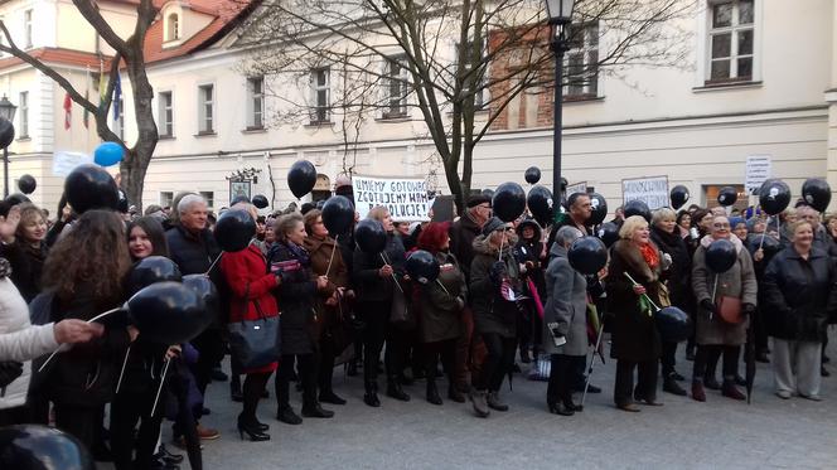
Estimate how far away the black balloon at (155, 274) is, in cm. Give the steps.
Edge pixels: (128, 279), (177, 266)
Real size ≈ 25.0 cm
Size in the image = √((177 − 128)² + (279 − 266)²) = 51 px
Focal length ≈ 770 px
Distance = focal length × real size / size in the image = 770 × 25.0 / 51 = 377.5 cm
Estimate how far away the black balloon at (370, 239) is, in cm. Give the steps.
Edge pixels: (371, 219), (371, 254)
Real size ≈ 30.8 cm
Size in the image = 254 − 219 = 35 px
Distance = focal length × real size / size in the image = 770 × 30.8 / 35 = 677.6 cm
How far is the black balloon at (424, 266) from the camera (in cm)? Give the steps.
Edge pixels: (405, 266), (440, 266)
Real size ≈ 29.8 cm
Size in the image = 440 − 405 = 35 px
Distance = focal length × real size / size in the image = 770 × 29.8 / 35 = 655.6 cm
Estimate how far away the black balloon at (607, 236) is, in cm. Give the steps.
Edge pixels: (608, 221), (608, 248)
Real size ≈ 30.9 cm
Size in the image = 248 − 221 = 27 px
Distance = focal length × real size / size in the image = 770 × 30.9 / 27 = 881.2 cm
